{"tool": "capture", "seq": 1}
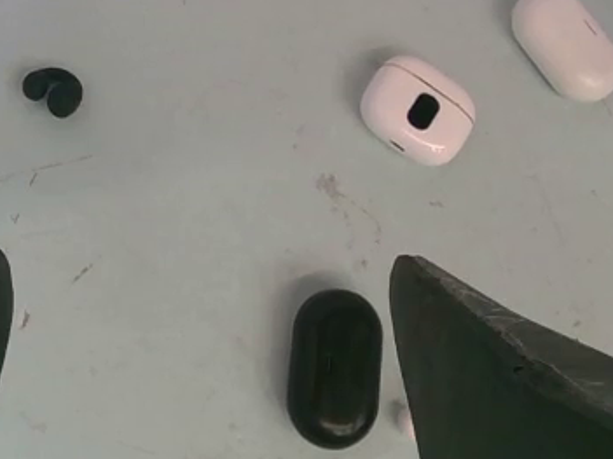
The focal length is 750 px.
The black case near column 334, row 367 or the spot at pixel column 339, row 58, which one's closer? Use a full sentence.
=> Measured from the camera, the closer of the spot at pixel column 339, row 58 and the black case near column 334, row 367 is the black case near column 334, row 367.
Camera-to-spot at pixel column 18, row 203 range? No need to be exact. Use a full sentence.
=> The spot at pixel column 18, row 203 appears at a camera distance of 12 inches.
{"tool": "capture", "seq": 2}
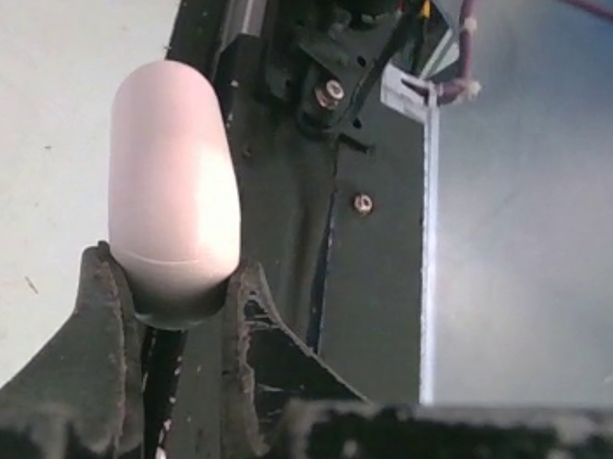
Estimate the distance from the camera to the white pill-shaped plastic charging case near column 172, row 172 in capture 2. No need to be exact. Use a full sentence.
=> The range from the camera to the white pill-shaped plastic charging case near column 172, row 172 in capture 2 is 5 inches.
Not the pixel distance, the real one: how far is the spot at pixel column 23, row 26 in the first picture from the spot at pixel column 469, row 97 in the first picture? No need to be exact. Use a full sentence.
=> The actual distance between the spot at pixel column 23, row 26 in the first picture and the spot at pixel column 469, row 97 in the first picture is close to 9 inches.
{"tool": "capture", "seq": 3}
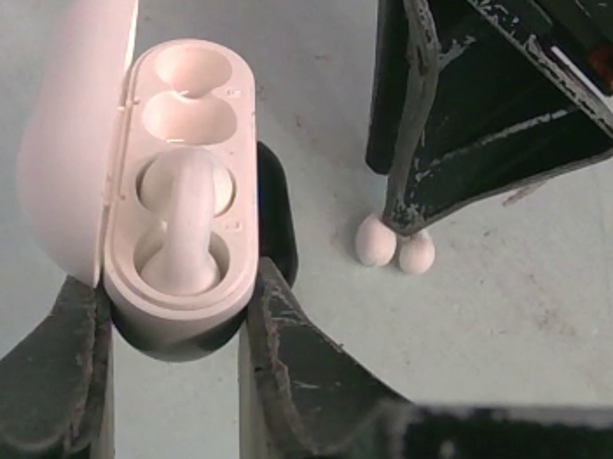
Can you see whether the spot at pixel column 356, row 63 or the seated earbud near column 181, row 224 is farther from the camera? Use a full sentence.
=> From the camera's viewpoint, the farther of the spot at pixel column 356, row 63 and the seated earbud near column 181, row 224 is the spot at pixel column 356, row 63.
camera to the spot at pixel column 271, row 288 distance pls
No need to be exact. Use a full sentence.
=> Measured from the camera, the spot at pixel column 271, row 288 is 5 inches away.
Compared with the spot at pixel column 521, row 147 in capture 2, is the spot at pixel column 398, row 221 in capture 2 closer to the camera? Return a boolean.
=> True
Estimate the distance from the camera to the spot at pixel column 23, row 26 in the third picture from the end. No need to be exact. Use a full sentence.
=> The range from the camera to the spot at pixel column 23, row 26 in the third picture from the end is 13 inches.
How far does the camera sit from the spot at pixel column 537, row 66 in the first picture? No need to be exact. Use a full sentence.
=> The distance from the camera to the spot at pixel column 537, row 66 in the first picture comes out to 16 inches.
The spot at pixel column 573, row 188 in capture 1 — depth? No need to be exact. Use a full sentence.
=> From the lens, the spot at pixel column 573, row 188 in capture 1 is about 16 inches away.
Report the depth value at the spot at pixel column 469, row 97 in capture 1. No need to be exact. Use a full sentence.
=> The spot at pixel column 469, row 97 in capture 1 appears at a camera distance of 15 inches.
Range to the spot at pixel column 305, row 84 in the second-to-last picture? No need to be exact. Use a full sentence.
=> Seen from the camera, the spot at pixel column 305, row 84 in the second-to-last picture lies at a depth of 14 inches.
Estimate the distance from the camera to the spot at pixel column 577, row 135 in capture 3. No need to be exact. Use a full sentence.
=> The spot at pixel column 577, row 135 in capture 3 has a depth from the camera of 9 inches.
